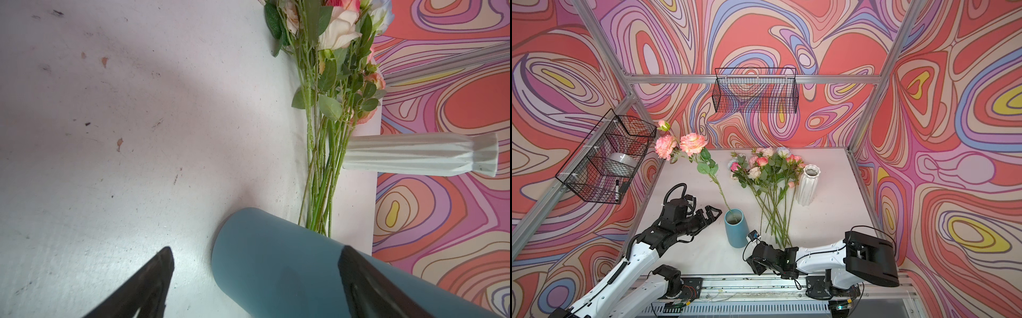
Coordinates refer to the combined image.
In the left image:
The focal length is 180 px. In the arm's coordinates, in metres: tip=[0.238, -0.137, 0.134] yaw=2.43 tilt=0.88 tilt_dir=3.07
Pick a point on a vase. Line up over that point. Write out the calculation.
Vase: at (275, 270)
Where the gripper would land: (173, 209)
Offset right in the image ≈ 0.050 m
Offset up in the image ≈ -0.039 m
Image right, in the arm's axes = (cos(yaw), sin(yaw)) = (cos(2.43), sin(2.43)) = (-0.757, 0.653)
Image up, in the arm's axes = (-sin(yaw), cos(yaw)) = (-0.653, -0.757)
Move = offset right × image right + offset up × image up = 0.050 × (-0.757, 0.653) + (-0.039) × (-0.653, -0.757) = (-0.012, 0.062) m
New position = tip + move = (0.238, -0.137) + (-0.012, 0.062) = (0.226, -0.075) m
Length of the move = √((-0.012)² + 0.062²) = 0.063 m
Lined up already (within 0.02 m)? 0.063 ≥ 0.02, so no
